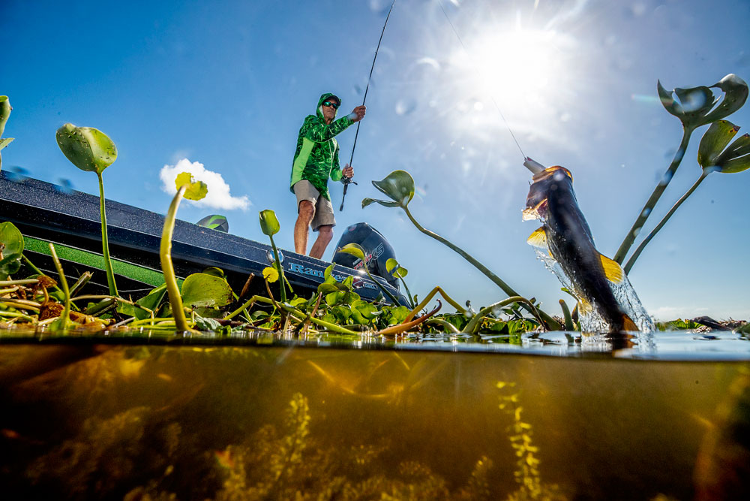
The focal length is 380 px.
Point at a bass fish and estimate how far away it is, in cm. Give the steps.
Pixel: (576, 248)
Endpoints: (532, 170), (621, 330)
Apparent span = √((621 - 532)² + (330 - 170)²) = 183 px
True span ≈ 46.6 cm
Depth = focal length × true span / apparent span = 380 × 46.6 / 183 = 96.8 cm
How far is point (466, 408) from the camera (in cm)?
60.6
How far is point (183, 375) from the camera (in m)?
0.619
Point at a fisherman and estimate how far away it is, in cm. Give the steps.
Pixel: (318, 172)
Endpoints: (304, 253), (330, 94)
Apparent span = √((330 - 304)² + (253 - 94)²) = 161 px
True span ≈ 141.6 cm
Depth = focal length × true span / apparent span = 380 × 141.6 / 161 = 334.2 cm
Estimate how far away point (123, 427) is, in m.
0.583
